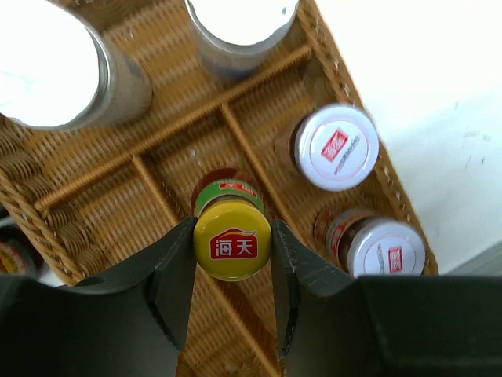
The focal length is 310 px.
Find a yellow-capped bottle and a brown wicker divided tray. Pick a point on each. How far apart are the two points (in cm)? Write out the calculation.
Yellow-capped bottle: at (232, 233), depth ≈ 12.5 cm
Brown wicker divided tray: at (95, 194), depth ≈ 29.8 cm
Offset in the image plane ≈ 14.1 cm
Depth offset = 29.8 - 12.5 = 17.3 cm
Straight-line distance = sqrt(offset in the image plane^2 + depth offset^2) = sqrt(14.1^2 + 17.3^2) = 22.3 cm
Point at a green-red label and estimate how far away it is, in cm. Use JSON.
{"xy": [222, 188], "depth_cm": 15.5}
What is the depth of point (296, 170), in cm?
24.5
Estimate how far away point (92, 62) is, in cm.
14.2
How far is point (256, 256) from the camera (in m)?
0.13
